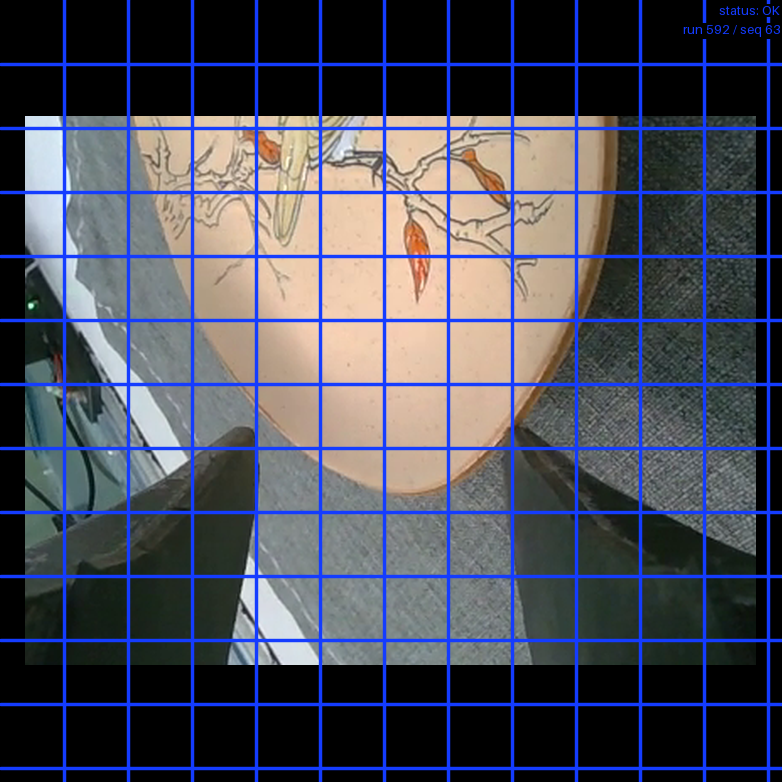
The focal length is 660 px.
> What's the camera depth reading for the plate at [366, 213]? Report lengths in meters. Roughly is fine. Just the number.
0.18
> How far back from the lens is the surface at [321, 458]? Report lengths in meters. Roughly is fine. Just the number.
0.22
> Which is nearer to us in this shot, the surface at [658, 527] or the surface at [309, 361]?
surface at [658, 527]
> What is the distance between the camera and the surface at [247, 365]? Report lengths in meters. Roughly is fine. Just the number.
0.25
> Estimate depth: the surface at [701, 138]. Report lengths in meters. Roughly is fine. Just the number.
0.12
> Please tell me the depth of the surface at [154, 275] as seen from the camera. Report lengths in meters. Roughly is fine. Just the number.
0.36
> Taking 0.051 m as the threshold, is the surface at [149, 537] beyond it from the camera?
Yep
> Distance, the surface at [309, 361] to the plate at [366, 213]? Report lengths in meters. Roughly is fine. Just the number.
0.07
